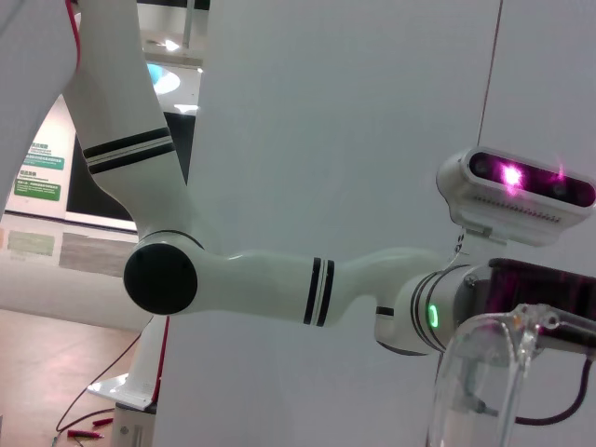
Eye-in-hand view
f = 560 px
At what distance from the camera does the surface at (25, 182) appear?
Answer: It's about 3.775 metres away.
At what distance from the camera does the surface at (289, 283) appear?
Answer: It's about 0.458 metres away.
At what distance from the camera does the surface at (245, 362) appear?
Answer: It's about 0.724 metres away.
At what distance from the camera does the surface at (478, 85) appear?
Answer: It's about 0.666 metres away.
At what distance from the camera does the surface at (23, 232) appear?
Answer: It's about 3.744 metres away.
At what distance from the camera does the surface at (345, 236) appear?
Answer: It's about 0.697 metres away.
